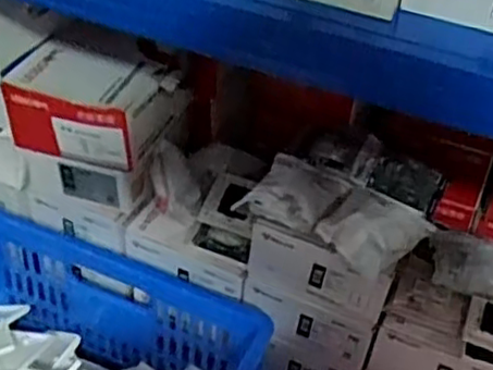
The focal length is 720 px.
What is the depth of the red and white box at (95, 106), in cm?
92.6
